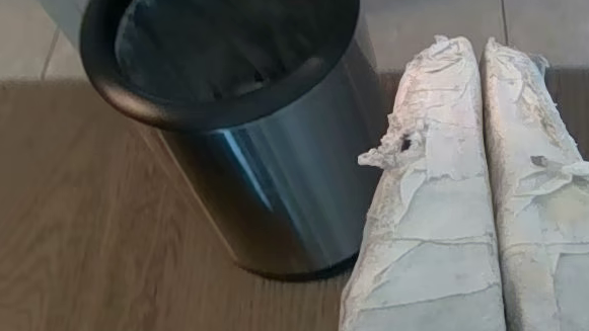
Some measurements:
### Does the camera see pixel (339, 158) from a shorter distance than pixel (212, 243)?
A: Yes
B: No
A

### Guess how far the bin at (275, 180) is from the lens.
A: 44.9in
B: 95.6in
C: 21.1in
C

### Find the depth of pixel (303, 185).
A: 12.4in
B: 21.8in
B

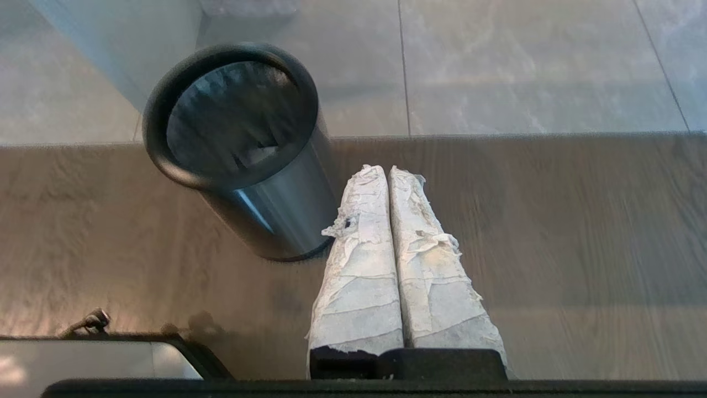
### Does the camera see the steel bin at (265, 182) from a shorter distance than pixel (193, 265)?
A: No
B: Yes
B

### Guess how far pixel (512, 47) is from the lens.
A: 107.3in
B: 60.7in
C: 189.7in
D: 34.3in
D

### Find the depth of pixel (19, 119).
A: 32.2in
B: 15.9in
A

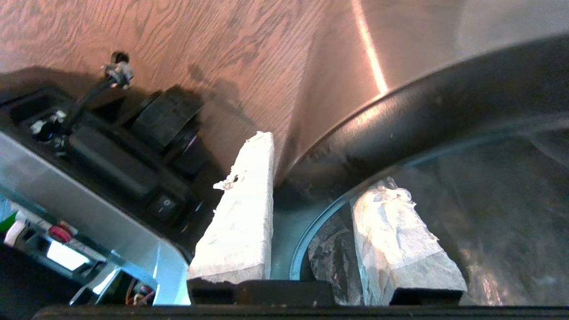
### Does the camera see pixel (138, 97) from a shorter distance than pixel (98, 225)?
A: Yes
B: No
B

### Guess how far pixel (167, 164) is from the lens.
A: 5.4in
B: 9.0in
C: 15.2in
C

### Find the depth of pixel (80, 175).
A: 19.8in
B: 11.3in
B

